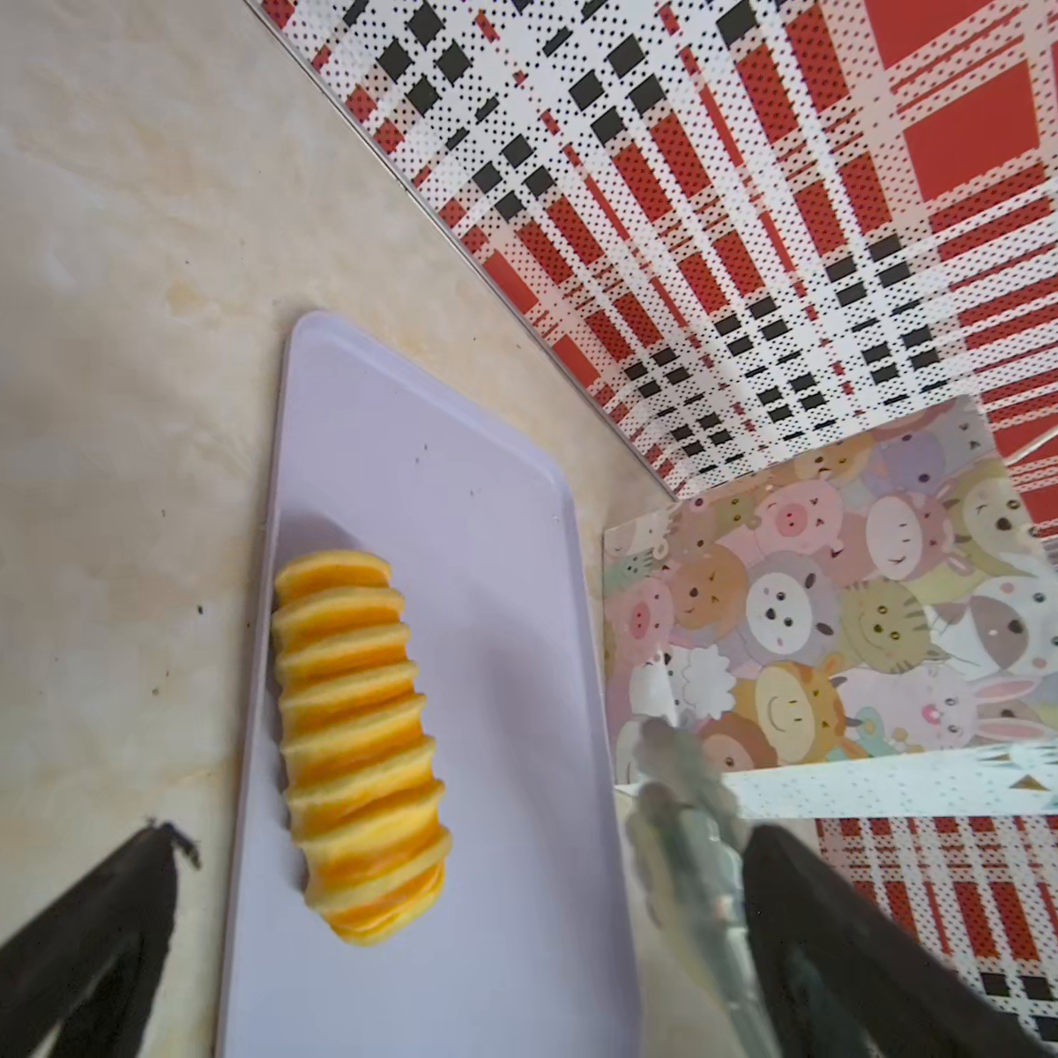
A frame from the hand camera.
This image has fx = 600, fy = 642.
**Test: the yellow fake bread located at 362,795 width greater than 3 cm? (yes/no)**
yes

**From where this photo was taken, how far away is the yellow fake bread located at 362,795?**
22.8 cm

